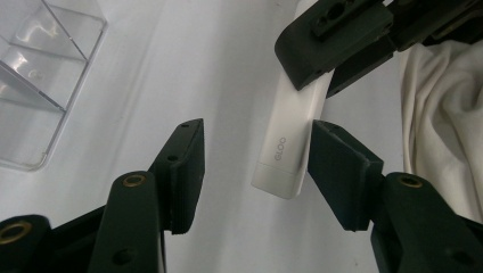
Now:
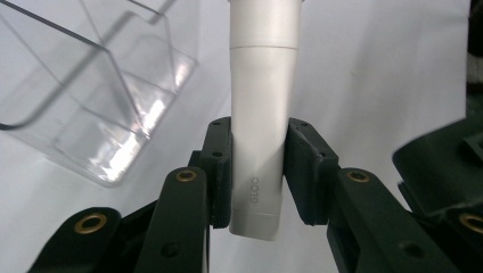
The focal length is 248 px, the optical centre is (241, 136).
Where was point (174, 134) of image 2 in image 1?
[94, 103]
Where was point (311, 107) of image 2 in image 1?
[240, 47]
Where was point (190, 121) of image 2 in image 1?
[109, 86]
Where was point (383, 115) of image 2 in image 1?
hidden
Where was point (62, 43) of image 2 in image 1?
out of view
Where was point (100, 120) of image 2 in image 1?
out of view
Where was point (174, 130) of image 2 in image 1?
[93, 98]
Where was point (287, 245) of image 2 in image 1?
[232, 188]
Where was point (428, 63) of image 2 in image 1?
out of view
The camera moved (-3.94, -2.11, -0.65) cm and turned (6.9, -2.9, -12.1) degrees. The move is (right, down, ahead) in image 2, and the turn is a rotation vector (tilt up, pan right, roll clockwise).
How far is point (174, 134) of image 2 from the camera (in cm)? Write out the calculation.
Same point in image 1: (94, 103)
Lens distortion: small
Corrected for the turn = (94, 103) rotated by (-6.9, 2.9, 12.1) degrees = (119, 106)
Shift in x = 119 - 174 = -55 px
Pixels from centre = 119 - 241 = -122 px
Depth = (focal length * move right - pixels from centre * move ahead) / shift = (248 * (-3.94) - (-122) * (-0.65)) / (-55) = (-977.12 - 79.3) / (-55) = -1056.42 / (-55) = 19.2 cm
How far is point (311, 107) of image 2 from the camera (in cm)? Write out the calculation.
Same point in image 1: (240, 47)
Lens distortion: small
Corrected for the turn = (240, 47) rotated by (-6.9, 2.9, 12.1) degrees = (267, 82)
Shift in x = 267 - 311 = -44 px
Pixels from centre = 267 - 241 = 26 px
Depth = (focal length * move right - pixels from centre * move ahead) / shift = (248 * (-3.94) - 26 * (-0.65)) / (-44) = (-977.12 - (-16.9)) / (-44) = -960.22 / (-44) = 21.8 cm
